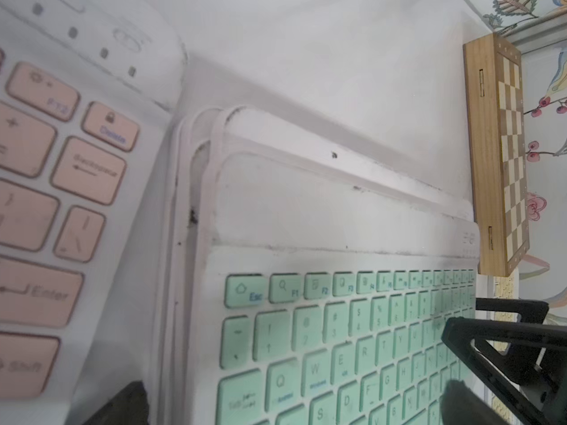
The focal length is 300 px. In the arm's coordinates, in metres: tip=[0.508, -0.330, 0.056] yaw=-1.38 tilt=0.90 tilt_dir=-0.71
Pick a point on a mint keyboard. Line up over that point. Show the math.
Mint keyboard: at (343, 337)
Spot straight below the gripper: (279, 389)
Offset right in the picture ≈ 0.035 m
Offset up in the picture ≈ 0.009 m
Picture right, in the arm's axes = (cos(yaw), sin(yaw)) = (cos(-1.38), sin(-1.38)) = (0.190, -0.982)
Picture up, in the arm's axes = (-sin(yaw), cos(yaw)) = (0.982, 0.190)
Move = offset right × picture right + offset up × picture up = 0.035 × (0.190, -0.982) + 0.009 × (0.982, 0.190) = (0.015, -0.033) m
New position = tip + move = (0.508, -0.330) + (0.015, -0.033) = (0.523, -0.363) m
Length of the move = √(0.015² + (-0.033)²) = 0.036 m
Lined up before the move (within 0.02 m)? 0.036 ≥ 0.02, so no
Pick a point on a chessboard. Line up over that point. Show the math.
Chessboard: at (492, 56)
Spot straight below the gripper: (279, 389)
Offset right in the picture ≈ 0.281 m
Offset up in the picture ≈ 0.223 m
Picture right, in the arm's axes = (cos(yaw), sin(yaw)) = (cos(-1.38), sin(-1.38)) = (0.190, -0.982)
Picture up, in the arm's axes = (-sin(yaw), cos(yaw)) = (0.982, 0.190)
Move = offset right × picture right + offset up × picture up = 0.281 × (0.190, -0.982) + 0.223 × (0.982, 0.190) = (0.272, -0.234) m
New position = tip + move = (0.508, -0.330) + (0.272, -0.234) = (0.780, -0.564) m
Length of the move = √(0.272² + (-0.234)²) = 0.359 m
Lined up before the move (within 0.02 m)? 0.359 ≥ 0.02, so no
